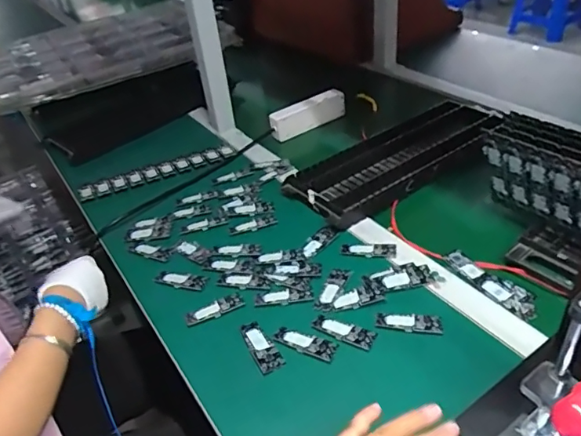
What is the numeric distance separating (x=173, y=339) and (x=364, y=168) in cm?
44.0

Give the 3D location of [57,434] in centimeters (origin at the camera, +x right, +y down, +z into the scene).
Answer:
(-29.1, 27.0, 61.4)

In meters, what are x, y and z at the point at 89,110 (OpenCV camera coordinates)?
(-0.475, -0.255, 1.163)

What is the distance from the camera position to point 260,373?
1.790 feet

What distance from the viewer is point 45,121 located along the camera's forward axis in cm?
118.7

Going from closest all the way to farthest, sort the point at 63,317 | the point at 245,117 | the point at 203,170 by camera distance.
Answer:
the point at 63,317
the point at 203,170
the point at 245,117

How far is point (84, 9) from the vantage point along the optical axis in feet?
8.029

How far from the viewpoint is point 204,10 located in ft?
3.000

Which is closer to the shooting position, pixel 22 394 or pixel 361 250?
pixel 22 394

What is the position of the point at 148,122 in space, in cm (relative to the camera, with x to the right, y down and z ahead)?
(-35.9, -24.0, 124.5)

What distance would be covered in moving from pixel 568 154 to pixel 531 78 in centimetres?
74.7

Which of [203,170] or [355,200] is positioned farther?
[203,170]

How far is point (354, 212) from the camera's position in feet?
2.428

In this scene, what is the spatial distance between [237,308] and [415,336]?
0.218m

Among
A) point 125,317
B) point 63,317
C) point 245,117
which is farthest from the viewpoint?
point 245,117

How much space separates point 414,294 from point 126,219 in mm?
470

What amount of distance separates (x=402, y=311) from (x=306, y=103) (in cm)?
55.8

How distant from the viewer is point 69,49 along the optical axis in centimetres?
128.2

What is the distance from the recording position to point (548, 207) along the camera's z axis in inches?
25.25

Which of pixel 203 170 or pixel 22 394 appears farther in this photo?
pixel 203 170

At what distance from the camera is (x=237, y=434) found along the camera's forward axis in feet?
1.693

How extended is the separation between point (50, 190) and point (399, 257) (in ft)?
3.310

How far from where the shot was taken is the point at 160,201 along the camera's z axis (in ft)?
2.758
